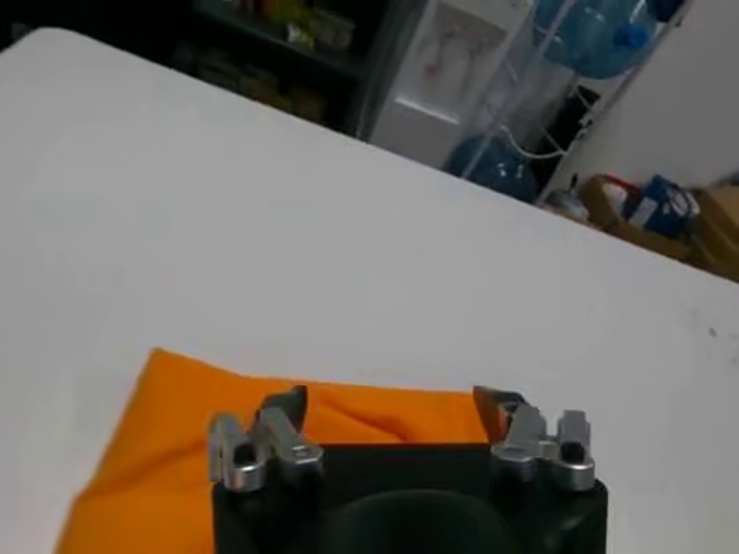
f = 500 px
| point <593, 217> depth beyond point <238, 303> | 6 ft |
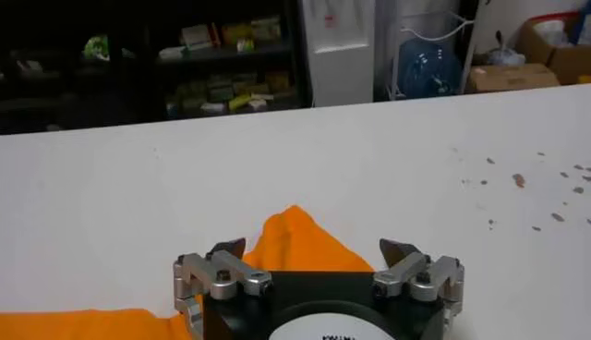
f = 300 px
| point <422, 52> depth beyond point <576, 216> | 4 ft |
